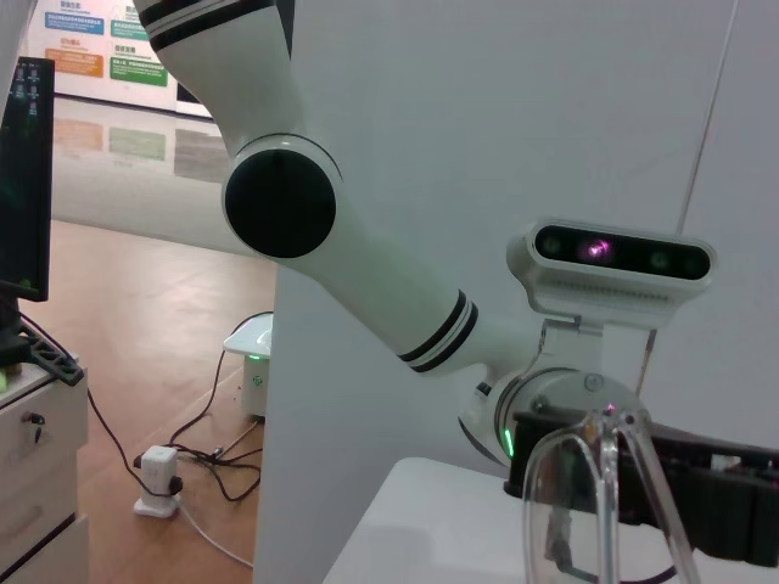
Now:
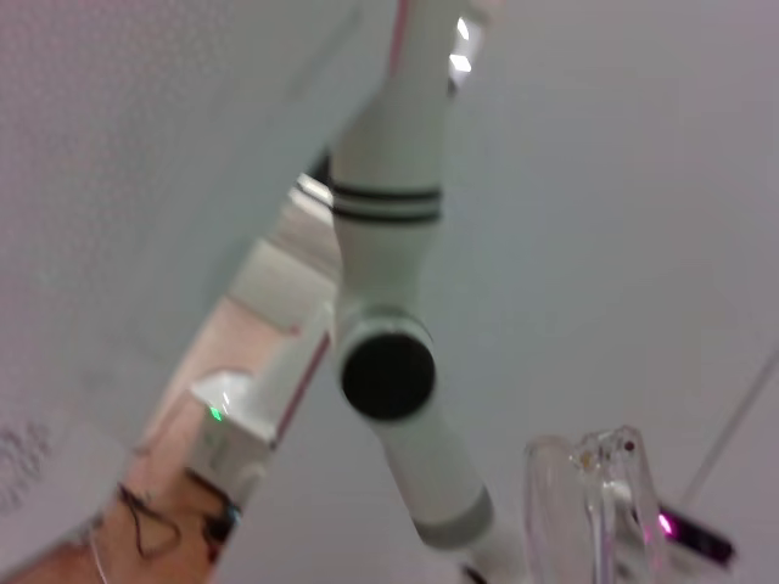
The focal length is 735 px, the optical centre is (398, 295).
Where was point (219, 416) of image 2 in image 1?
[258, 358]
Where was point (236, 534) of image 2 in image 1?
[266, 440]
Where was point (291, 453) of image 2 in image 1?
[286, 346]
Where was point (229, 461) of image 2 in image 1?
hidden
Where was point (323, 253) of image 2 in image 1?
hidden
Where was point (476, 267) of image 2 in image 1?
[391, 90]
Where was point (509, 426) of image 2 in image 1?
[481, 241]
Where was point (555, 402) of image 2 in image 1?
[518, 199]
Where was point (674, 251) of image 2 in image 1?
out of view
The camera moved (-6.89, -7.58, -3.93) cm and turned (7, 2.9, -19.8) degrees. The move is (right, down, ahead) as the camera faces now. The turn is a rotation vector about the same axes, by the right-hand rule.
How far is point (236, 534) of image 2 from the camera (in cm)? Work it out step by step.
Same point in image 1: (266, 440)
Lens distortion: small
Without the rotation = (266, 440) rotated by (-7, -2.9, 19.8) degrees = (165, 474)
Shift in x = 165 - 236 = -71 px
Pixels from centre = 165 - 398 = -233 px
Depth = (focal length · move right - pixels from centre · move ahead) / shift = (735 · (-6.89) - (-233) · (-3.93)) / (-71) = (-5064.15 - 915.69) / (-71) = -5979.84 / (-71) = 84.2 cm
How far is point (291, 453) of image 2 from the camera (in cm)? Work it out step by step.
Same point in image 1: (286, 346)
Lens distortion: small
Without the rotation = (286, 346) rotated by (-7, -2.9, 19.8) degrees = (220, 388)
Shift in x = 220 - 291 = -71 px
Pixels from centre = 220 - 398 = -178 px
Depth = (focal length · move right - pixels from centre · move ahead) / shift = (735 · (-6.89) - (-178) · (-3.93)) / (-71) = (-5064.15 - 699.54) / (-71) = -5763.69 / (-71) = 81.2 cm
